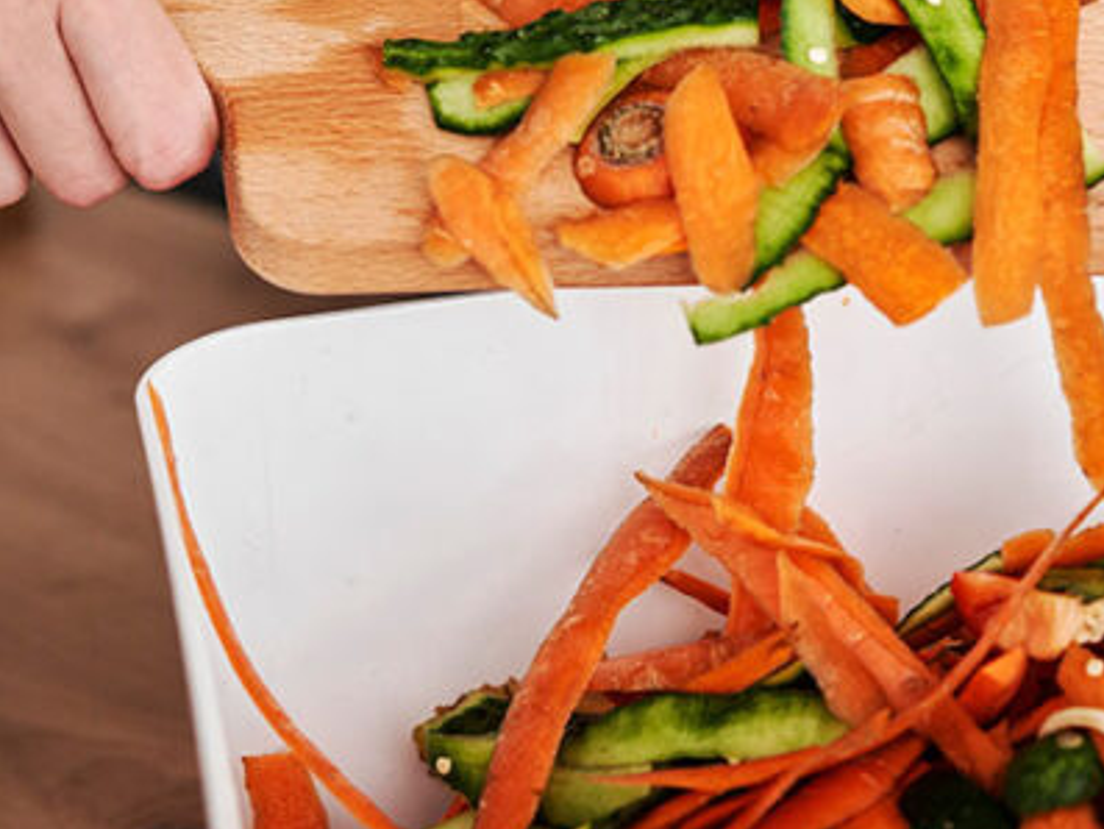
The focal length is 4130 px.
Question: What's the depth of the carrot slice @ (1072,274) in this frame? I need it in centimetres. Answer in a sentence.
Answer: The carrot slice @ (1072,274) is at a depth of 99.0 centimeters.

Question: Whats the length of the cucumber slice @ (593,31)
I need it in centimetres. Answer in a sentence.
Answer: Measured end to end, the cucumber slice @ (593,31) is approximately 9.2 centimeters.

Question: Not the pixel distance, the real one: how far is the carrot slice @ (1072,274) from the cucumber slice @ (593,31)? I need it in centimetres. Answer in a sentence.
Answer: The distance of the carrot slice @ (1072,274) from the cucumber slice @ (593,31) is about 13.1 centimeters.

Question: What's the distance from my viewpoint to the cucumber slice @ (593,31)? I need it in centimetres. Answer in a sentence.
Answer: The cucumber slice @ (593,31) has a depth from the camera of 100.9 centimeters.

